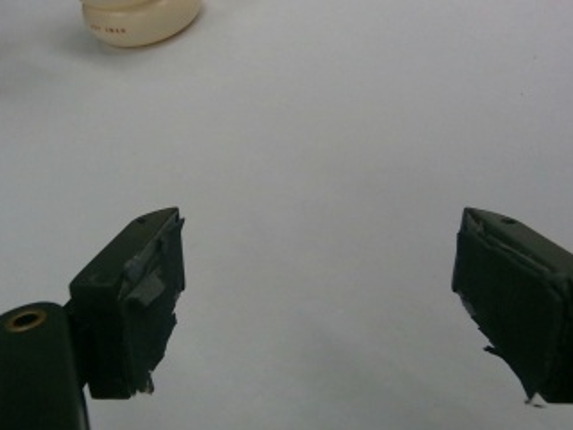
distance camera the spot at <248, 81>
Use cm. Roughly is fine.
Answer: 27 cm
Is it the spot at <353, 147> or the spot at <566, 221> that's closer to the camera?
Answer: the spot at <566, 221>
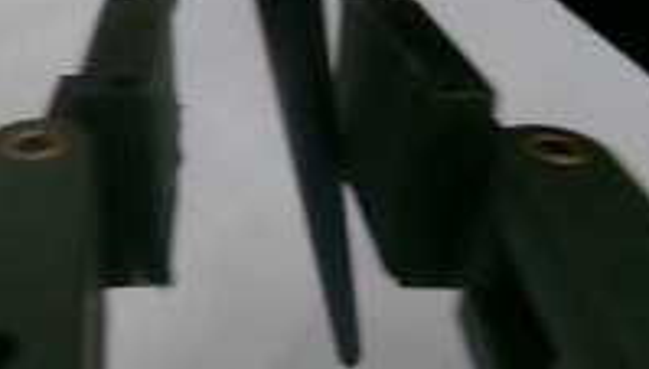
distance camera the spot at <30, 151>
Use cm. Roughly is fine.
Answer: 8 cm
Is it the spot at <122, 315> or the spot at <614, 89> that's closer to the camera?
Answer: the spot at <122, 315>
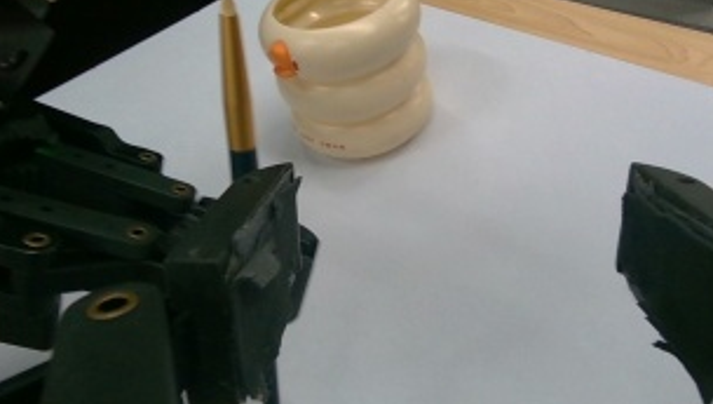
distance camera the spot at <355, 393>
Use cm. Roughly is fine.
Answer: 25 cm
